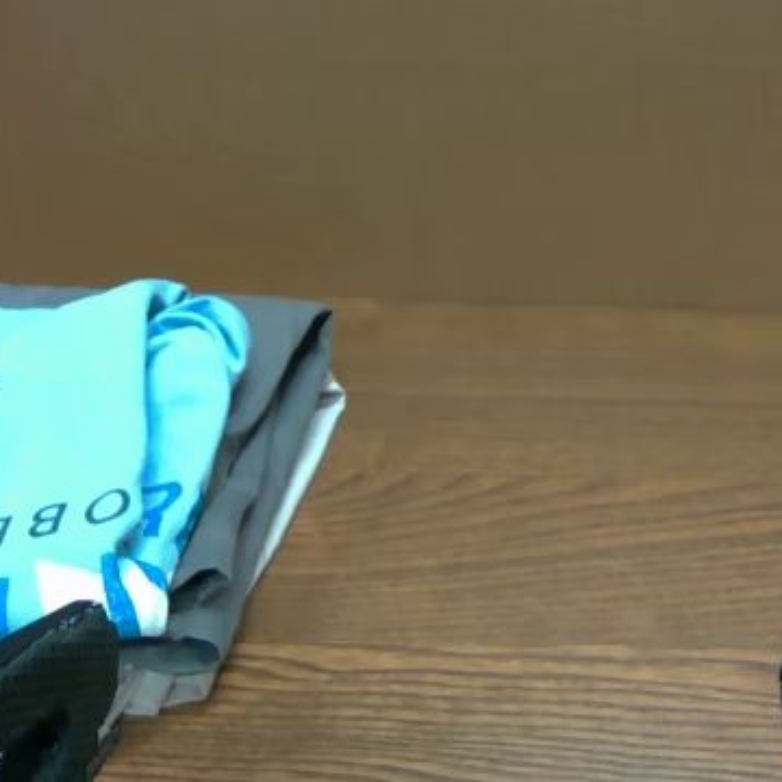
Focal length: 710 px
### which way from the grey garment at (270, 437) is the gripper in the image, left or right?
right

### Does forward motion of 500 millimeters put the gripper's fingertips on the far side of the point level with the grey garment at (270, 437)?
yes

